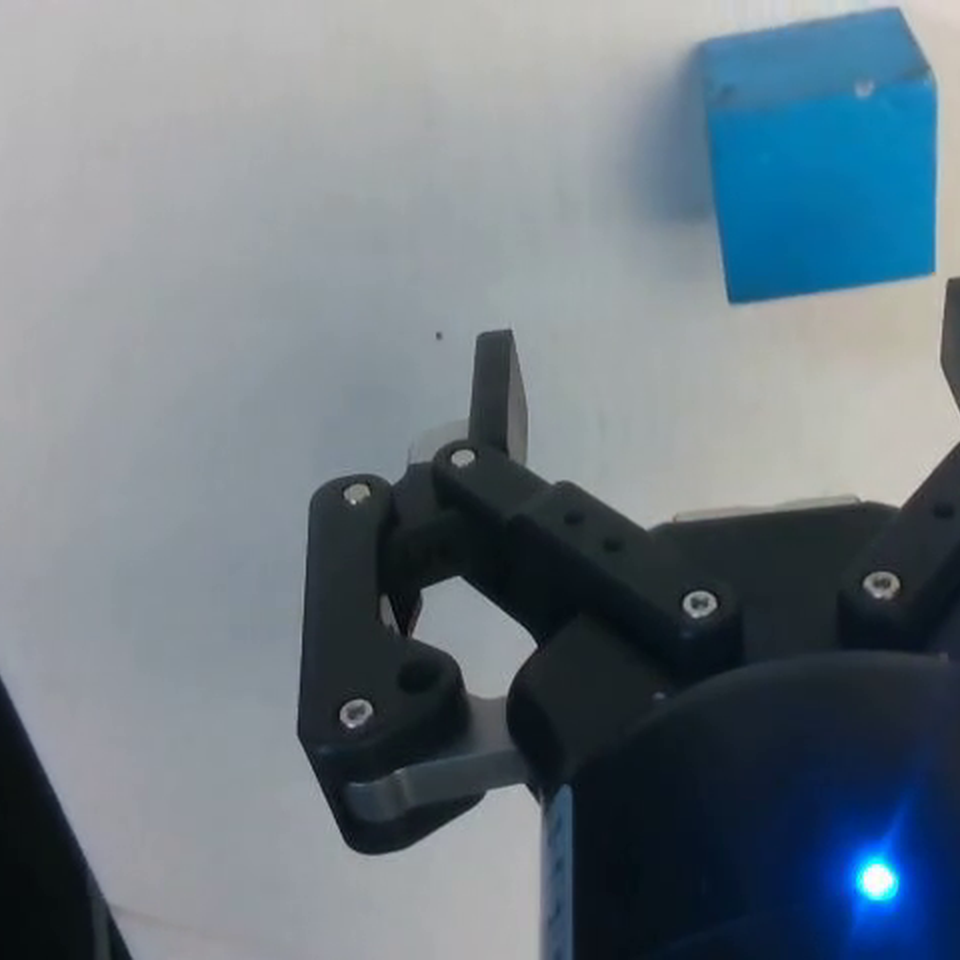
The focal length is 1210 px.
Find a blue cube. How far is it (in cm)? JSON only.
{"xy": [821, 179], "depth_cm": 27.9}
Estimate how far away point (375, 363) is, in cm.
37.4
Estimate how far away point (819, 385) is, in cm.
37.5
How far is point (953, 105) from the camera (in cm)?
31.9
